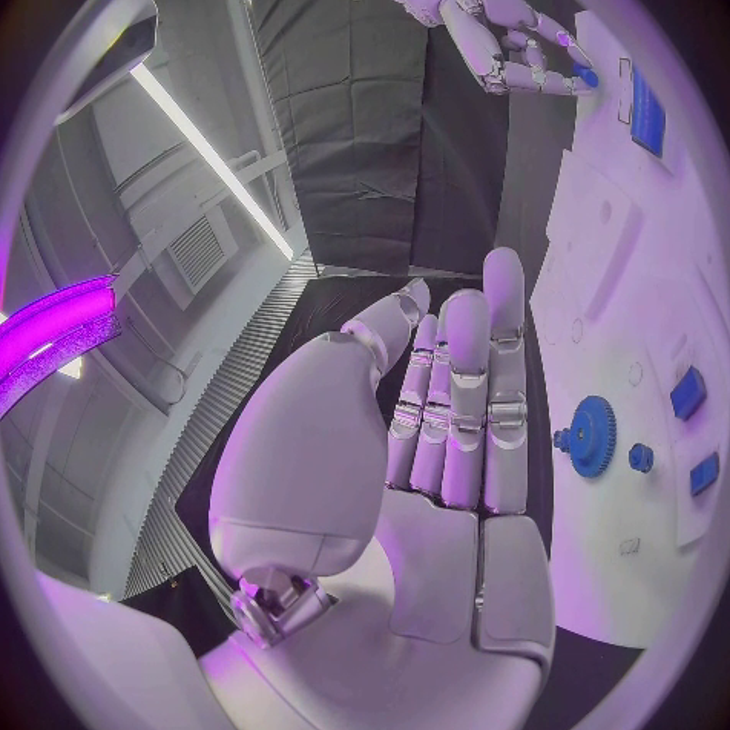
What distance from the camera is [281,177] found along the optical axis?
220.7cm

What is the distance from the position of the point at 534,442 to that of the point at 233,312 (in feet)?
7.54

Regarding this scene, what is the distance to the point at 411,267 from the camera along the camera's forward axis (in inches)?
53.07

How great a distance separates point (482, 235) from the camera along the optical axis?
0.95 metres

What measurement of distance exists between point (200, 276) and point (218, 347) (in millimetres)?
824

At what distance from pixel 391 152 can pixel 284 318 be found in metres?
1.24

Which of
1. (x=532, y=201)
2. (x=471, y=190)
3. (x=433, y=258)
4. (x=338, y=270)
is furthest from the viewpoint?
(x=338, y=270)

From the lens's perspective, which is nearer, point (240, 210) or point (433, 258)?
point (433, 258)

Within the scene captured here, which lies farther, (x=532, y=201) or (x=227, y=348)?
(x=227, y=348)

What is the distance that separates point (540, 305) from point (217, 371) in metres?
1.96

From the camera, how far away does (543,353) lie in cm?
25.3

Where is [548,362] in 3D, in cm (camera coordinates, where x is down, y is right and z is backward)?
(-0.4, 27.0, -23.7)

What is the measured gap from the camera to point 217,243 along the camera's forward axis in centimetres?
188.0

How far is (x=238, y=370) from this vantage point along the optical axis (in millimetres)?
1432

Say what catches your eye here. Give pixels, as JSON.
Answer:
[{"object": "gear", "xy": [591, 437]}]

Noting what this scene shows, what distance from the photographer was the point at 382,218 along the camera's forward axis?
3.672 ft

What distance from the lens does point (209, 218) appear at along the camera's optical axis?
1.69 meters

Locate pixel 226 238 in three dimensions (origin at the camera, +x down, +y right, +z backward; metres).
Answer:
(-1.198, -1.638, -1.978)
